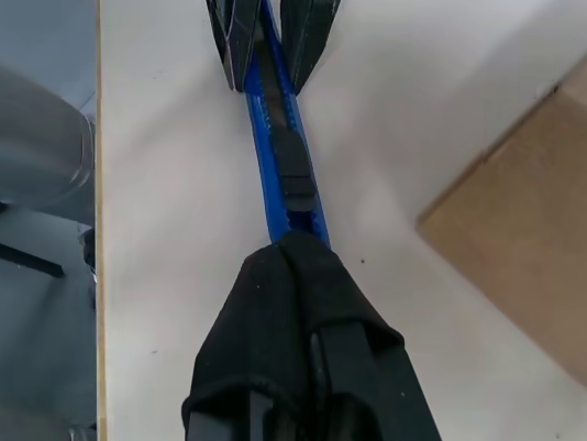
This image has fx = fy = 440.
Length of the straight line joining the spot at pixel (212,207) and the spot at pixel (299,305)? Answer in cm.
7.1 centimetres.

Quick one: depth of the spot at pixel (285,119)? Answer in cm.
12.5 centimetres.

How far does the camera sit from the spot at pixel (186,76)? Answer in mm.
154 millimetres.

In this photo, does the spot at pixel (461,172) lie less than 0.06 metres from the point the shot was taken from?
No.

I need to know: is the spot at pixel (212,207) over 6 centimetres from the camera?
Yes.

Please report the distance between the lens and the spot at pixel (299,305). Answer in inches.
2.7 inches.

